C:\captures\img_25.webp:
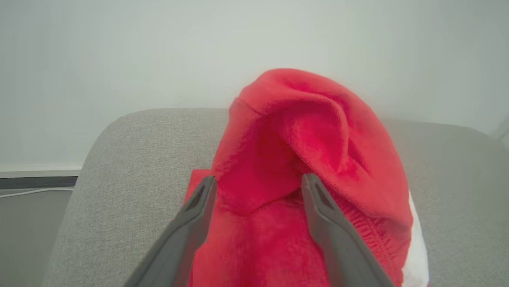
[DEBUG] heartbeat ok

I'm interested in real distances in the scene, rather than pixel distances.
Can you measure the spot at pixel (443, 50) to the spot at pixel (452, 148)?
29.9 cm
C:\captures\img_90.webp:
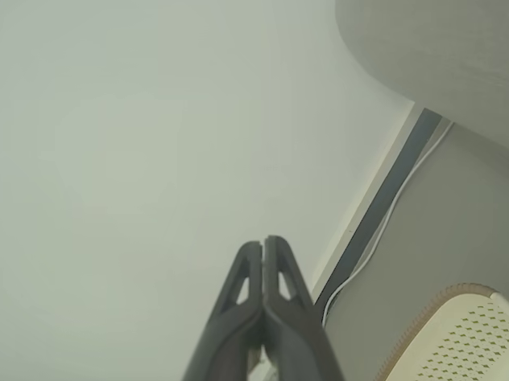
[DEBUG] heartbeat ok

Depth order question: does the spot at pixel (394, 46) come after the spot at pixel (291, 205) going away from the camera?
no
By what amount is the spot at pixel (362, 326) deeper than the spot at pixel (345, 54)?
14.7 cm
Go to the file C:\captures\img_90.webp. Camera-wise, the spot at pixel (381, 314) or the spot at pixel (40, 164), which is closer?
the spot at pixel (40, 164)
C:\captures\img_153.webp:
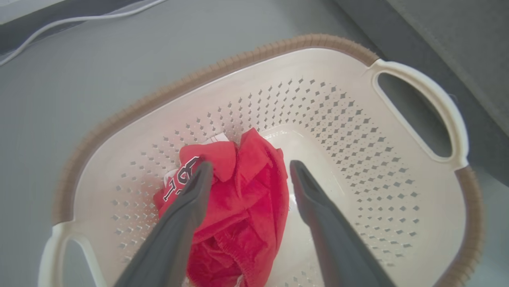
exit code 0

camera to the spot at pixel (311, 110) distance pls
26.9 cm
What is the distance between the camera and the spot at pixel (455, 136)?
14.0 cm
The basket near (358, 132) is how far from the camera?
23.3 cm
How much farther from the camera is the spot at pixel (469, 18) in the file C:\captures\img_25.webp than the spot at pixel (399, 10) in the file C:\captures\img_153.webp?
20.2 cm
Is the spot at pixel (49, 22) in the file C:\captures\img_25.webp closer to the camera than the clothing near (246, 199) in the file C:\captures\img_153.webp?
no
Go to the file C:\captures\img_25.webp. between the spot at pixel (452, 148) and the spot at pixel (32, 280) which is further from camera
the spot at pixel (32, 280)
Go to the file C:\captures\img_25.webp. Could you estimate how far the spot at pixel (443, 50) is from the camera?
50.2 cm
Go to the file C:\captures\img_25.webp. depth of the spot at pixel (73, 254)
17.5 cm
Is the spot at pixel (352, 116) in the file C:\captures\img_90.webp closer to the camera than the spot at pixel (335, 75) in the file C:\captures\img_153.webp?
no
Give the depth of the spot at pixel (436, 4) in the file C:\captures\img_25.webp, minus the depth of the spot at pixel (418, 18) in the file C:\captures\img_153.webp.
20.9 cm
